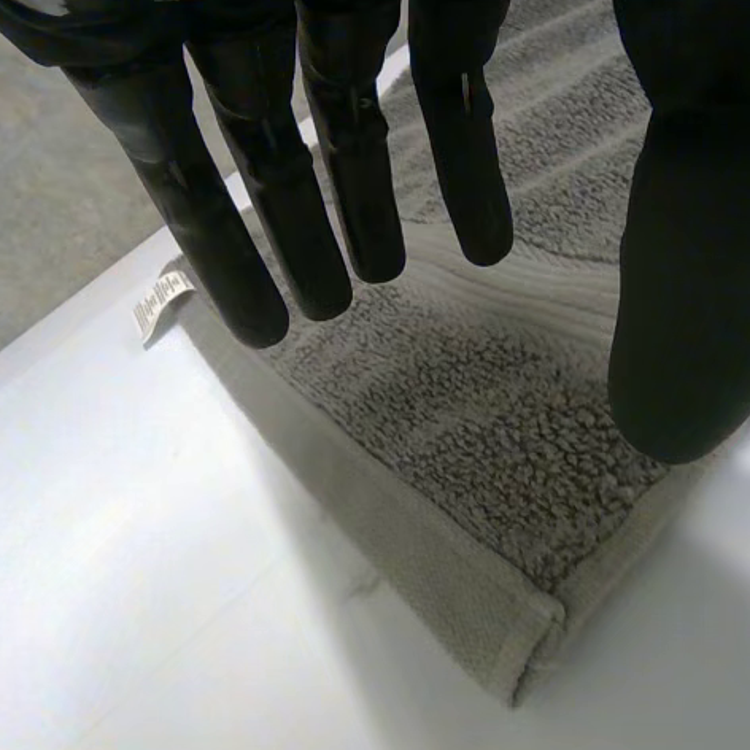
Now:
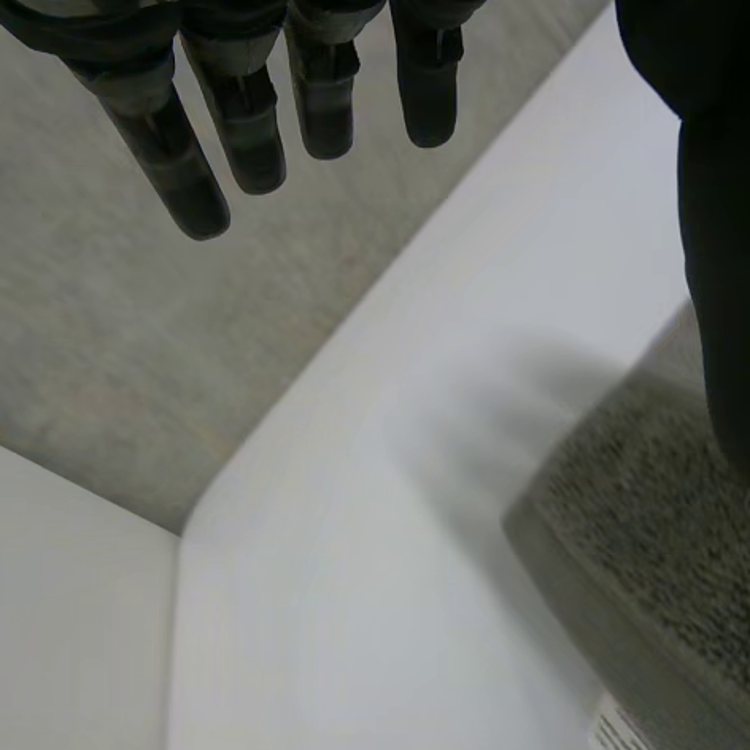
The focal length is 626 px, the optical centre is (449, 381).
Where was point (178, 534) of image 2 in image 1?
out of view
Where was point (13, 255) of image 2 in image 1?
out of view
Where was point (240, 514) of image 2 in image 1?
out of view
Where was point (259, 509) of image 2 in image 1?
out of view
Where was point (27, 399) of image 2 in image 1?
out of view
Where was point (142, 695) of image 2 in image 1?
out of view
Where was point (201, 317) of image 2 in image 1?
out of view
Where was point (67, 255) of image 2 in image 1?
out of view
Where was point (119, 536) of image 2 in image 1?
out of view
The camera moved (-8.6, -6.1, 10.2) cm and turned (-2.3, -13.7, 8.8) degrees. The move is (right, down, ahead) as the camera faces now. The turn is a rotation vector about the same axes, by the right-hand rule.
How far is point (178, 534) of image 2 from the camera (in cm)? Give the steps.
Match in image 1: out of view, so can't triangulate
Depth by eye ≈ 56.4 cm
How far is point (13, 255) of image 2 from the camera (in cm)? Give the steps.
Match in image 1: out of view, so can't triangulate
Depth by eye ≈ 46.3 cm
